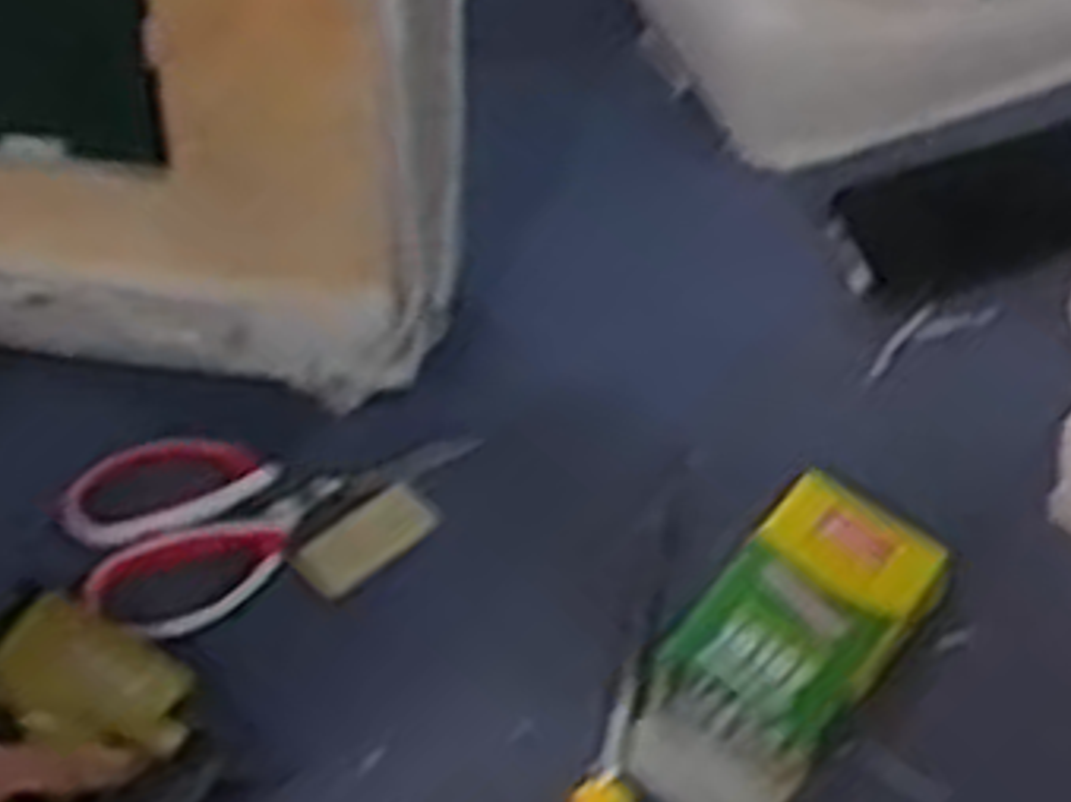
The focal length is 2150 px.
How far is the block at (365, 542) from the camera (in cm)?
101.2
